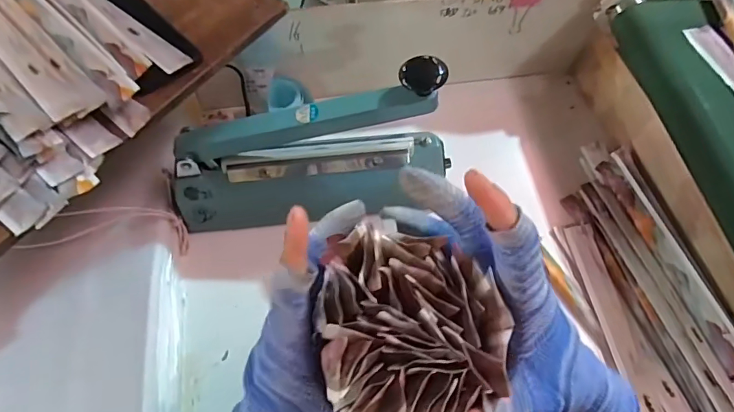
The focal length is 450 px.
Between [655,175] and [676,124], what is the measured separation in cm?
9.9

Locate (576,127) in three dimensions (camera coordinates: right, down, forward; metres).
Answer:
(0.304, -0.114, 0.653)

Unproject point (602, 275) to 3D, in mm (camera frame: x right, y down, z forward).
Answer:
(268, 79, 511)

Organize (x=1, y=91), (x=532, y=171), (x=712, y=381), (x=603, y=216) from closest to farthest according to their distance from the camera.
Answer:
(x=1, y=91) < (x=712, y=381) < (x=603, y=216) < (x=532, y=171)

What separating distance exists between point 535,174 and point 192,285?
45.8 centimetres

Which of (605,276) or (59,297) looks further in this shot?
(605,276)

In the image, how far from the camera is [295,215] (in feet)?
0.727

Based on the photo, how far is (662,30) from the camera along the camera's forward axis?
535 mm

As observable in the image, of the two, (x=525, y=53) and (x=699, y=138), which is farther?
(x=525, y=53)

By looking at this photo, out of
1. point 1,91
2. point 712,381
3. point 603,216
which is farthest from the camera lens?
point 603,216

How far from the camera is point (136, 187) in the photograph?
0.522 meters

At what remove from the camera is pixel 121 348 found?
43.1 centimetres

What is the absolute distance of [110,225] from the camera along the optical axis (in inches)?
19.94

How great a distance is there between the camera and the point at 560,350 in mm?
230

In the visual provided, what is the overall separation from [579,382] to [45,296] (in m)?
0.494

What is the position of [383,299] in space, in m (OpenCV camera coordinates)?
(0.009, 0.049, 0.234)

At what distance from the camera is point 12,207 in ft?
1.198

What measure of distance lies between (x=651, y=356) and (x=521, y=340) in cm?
34.4

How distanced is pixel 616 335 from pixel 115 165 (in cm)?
58.4

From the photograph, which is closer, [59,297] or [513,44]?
[59,297]

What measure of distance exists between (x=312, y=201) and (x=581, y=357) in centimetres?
36.3

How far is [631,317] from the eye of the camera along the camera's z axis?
489mm

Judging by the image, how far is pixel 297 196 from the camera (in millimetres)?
535
